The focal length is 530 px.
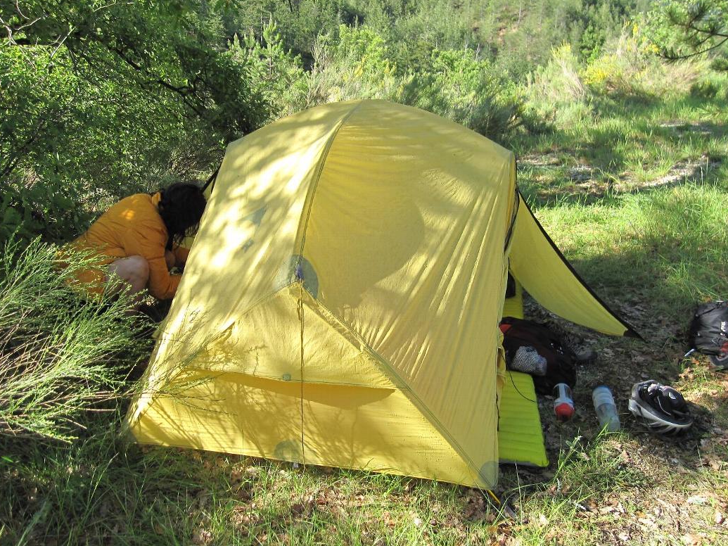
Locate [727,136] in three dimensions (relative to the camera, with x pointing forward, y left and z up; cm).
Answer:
(786, -532, 199)

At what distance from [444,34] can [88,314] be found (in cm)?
3844

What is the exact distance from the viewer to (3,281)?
2.34 metres

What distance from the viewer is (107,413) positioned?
9.05 ft

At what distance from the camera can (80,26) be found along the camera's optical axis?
3.80 meters

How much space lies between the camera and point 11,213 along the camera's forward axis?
104 inches

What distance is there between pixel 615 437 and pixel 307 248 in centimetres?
201

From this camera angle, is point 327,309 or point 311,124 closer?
point 327,309

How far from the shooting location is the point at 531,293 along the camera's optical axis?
415 cm

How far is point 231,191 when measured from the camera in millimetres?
3079

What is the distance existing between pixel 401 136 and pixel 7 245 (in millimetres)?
2138

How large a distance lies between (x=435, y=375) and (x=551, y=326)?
1.87 meters

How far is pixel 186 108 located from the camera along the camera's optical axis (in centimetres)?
518

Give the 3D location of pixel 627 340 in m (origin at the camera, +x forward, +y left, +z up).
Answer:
(3.83, -1.90, -0.49)

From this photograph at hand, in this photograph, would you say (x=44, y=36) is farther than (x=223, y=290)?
Yes

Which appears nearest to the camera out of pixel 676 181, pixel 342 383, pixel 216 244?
pixel 342 383

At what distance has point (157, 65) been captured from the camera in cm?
462

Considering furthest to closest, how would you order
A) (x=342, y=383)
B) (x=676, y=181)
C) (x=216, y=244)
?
1. (x=676, y=181)
2. (x=216, y=244)
3. (x=342, y=383)

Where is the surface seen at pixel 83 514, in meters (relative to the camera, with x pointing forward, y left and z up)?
(2.28, 1.24, -1.06)

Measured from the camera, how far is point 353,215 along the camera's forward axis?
2.73 m

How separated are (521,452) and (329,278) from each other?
4.58ft

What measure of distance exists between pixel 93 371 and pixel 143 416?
322 mm

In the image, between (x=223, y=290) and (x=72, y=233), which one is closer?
(x=223, y=290)
